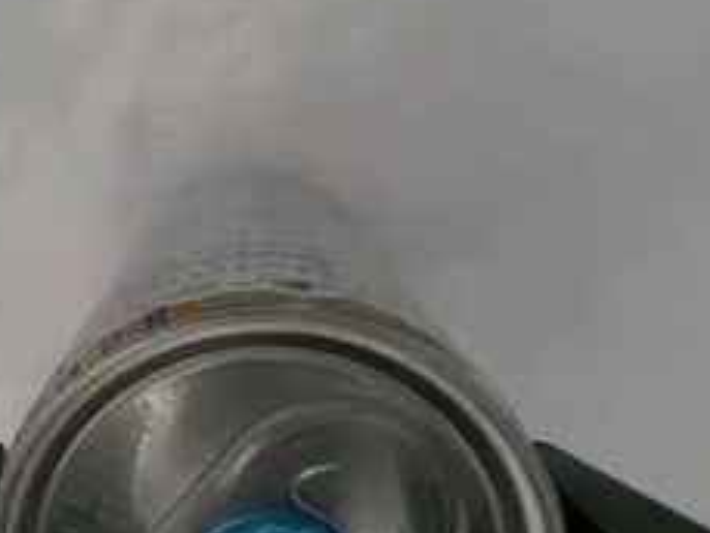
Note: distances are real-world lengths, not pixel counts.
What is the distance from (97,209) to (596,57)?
0.107 meters

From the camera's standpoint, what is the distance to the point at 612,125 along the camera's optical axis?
0.221m

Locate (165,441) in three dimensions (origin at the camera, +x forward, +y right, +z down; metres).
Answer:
(0.087, -0.017, 0.015)

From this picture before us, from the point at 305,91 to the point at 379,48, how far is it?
0.017 m

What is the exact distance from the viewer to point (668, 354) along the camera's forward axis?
23.2 cm

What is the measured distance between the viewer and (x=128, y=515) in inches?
3.41

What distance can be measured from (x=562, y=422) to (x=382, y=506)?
0.151m

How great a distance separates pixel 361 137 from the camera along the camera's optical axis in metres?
0.220

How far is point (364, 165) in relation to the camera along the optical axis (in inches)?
8.70

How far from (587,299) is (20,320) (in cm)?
12.5

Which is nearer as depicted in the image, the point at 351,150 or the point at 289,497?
the point at 289,497

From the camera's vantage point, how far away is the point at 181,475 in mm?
87

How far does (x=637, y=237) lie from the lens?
0.226 metres

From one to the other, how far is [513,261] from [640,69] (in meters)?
0.045

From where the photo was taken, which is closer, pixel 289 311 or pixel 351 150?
pixel 289 311

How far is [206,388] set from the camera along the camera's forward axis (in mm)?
87

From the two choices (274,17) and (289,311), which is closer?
(289,311)

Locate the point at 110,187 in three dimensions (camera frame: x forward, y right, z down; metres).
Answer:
(0.220, -0.055, -0.018)

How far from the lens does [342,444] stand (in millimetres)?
89

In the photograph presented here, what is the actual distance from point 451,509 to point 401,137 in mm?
138

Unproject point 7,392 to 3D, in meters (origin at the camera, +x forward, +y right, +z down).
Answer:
(0.230, -0.083, 0.030)
